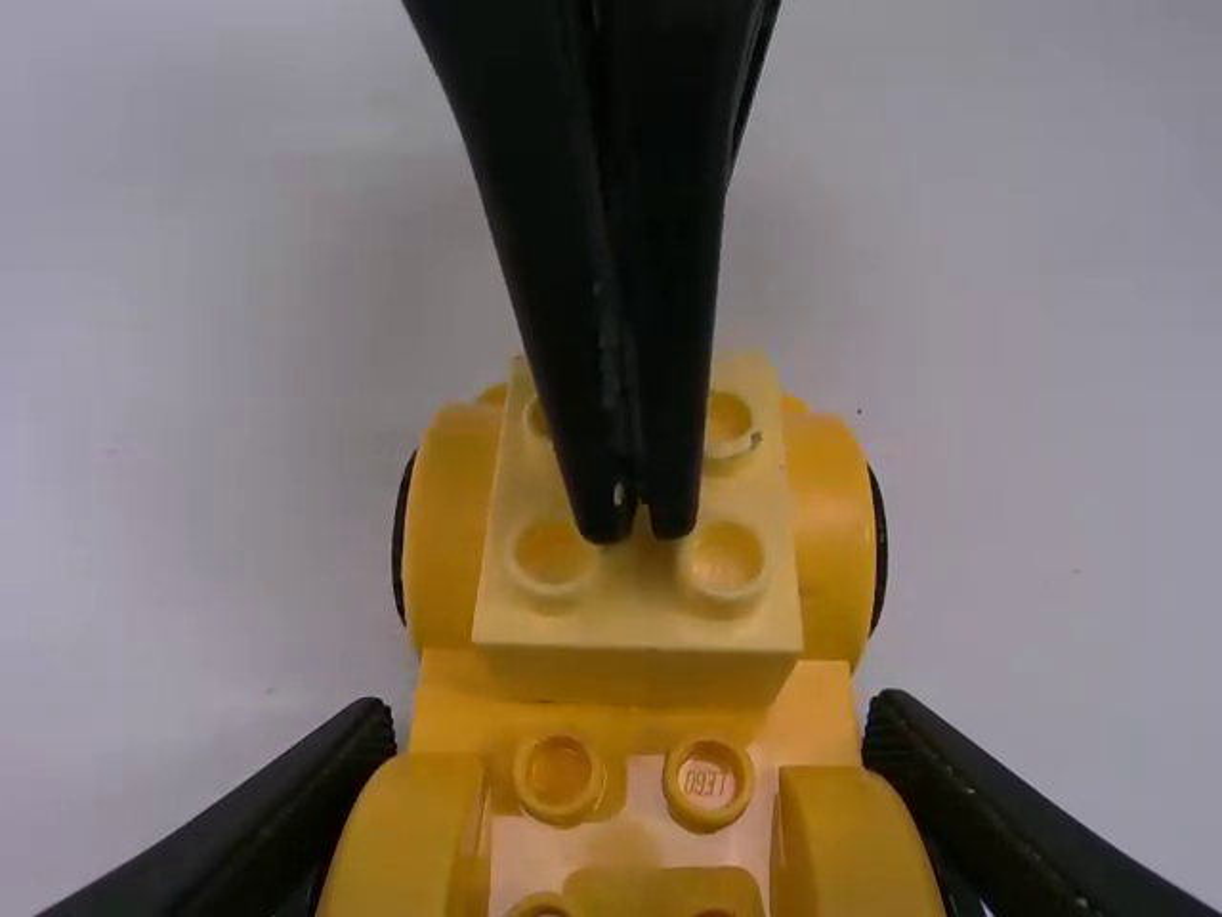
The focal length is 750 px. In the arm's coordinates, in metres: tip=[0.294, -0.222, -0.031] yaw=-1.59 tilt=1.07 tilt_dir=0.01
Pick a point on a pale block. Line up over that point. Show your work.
Pale block: pixel (642, 619)
Spot straight below the gripper: (631, 736)
Offset right in the picture ≈ 0.002 m
Offset up in the picture ≈ 0.003 m
Picture right, in the arm's axes = (cos(yaw), sin(yaw)) = (cos(-1.59), sin(-1.59)) = (-0.019, -1.000)
Picture up, in the arm's axes = (-sin(yaw), cos(yaw)) = (1.000, -0.019)
Move = offset right × picture right + offset up × picture up = 0.002 × (-0.019, -1.000) + 0.003 × (1.000, -0.019) = (0.003, -0.002) m
New position = tip + move = (0.294, -0.222) + (0.003, -0.002) = (0.297, -0.224) m
Distance to move = √(0.003² + (-0.002)²) = 0.004 m
Lined up already (within 0.02 m)? 0.004 < 0.02, so yes
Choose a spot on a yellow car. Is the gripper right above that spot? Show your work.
Yellow car: pixel (453, 526)
Spot straight below the gripper: (631, 736)
Offset right in the picture ≈ -0.020 m
Offset up in the picture ≈ 0.018 m
Picture right, in the arm's axes = (cos(yaw), sin(yaw)) = (cos(-1.59), sin(-1.59)) = (-0.019, -1.000)
Picture up, in the arm's axes = (-sin(yaw), cos(yaw)) = (1.000, -0.019)
Move = offset right × picture right + offset up × picture up = -0.020 × (-0.019, -1.000) + 0.018 × (1.000, -0.019) = (0.018, 0.020) m
New position = tip + move = (0.294, -0.222) + (0.018, 0.020) = (0.312, -0.202) m
Distance to move = √(0.018² + 0.020²) = 0.027 m
Lined up (within 0.02 m)? 0.027 ≥ 0.02, so no
